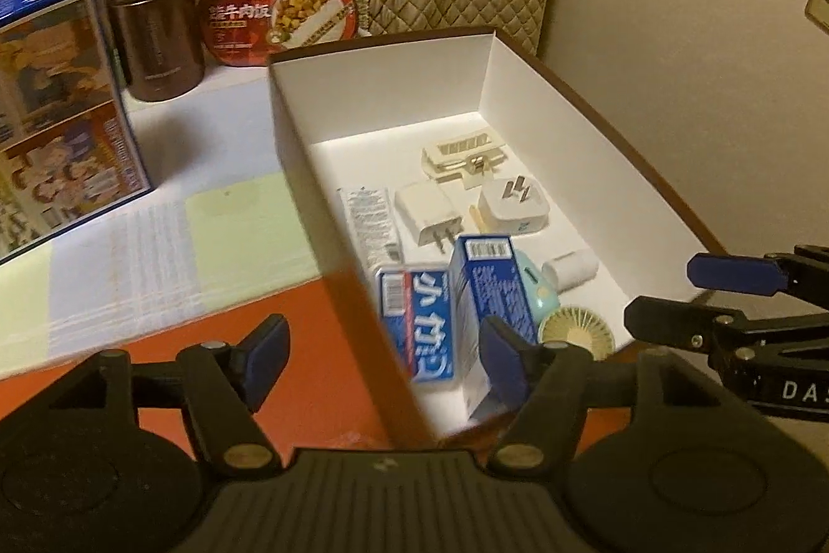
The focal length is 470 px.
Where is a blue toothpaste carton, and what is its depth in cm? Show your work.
Location: (420, 320)
Edges: (411, 268), (419, 383)
Apparent span = √((419 - 411)² + (383 - 268)²) = 115 px
Actual span ≈ 7.7 cm
Depth = focal length × actual span / apparent span = 470 × 7.7 / 115 = 31.5 cm
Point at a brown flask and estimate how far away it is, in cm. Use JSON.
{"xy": [155, 20], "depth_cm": 45.6}
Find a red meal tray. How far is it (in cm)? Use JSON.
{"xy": [280, 17], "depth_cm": 54.0}
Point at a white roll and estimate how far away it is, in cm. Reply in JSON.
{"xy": [573, 270], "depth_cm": 37.3}
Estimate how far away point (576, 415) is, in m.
0.072
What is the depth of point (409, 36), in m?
0.429
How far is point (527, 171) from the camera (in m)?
0.474
